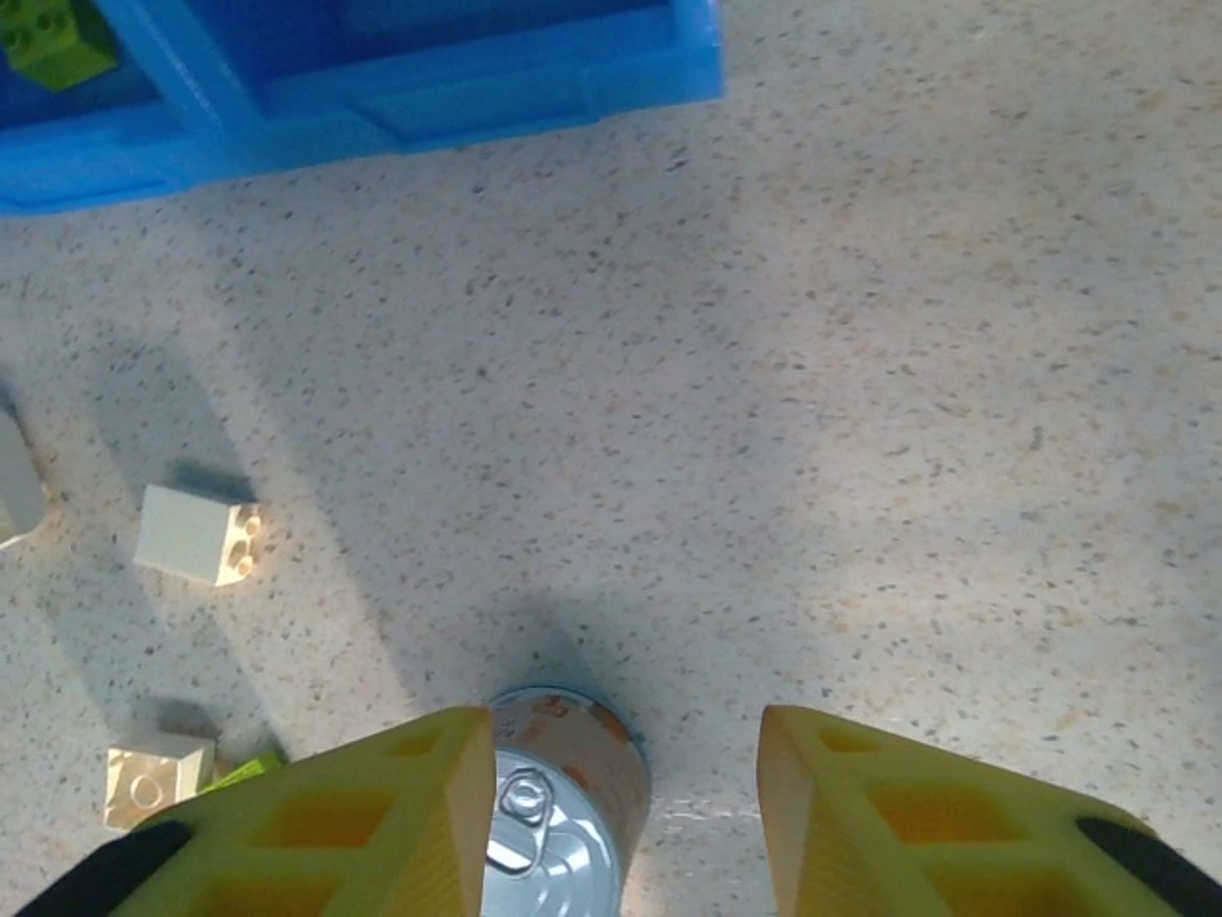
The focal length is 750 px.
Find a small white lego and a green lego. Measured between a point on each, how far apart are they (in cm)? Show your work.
Small white lego: at (193, 535), depth: about 28.1 cm
Green lego: at (58, 42), depth: about 27.9 cm
Offset in the image plane: about 19.2 cm
Depth offset = 28.1 - 27.9 = 0.2 cm
Straight-line distance = sqrt(offset in the image plane^2 + depth offset^2) = sqrt(19.2^2 + 0.2^2) = 19.2 cm
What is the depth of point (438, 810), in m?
0.068
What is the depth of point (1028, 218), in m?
0.243
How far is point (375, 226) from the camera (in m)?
0.283
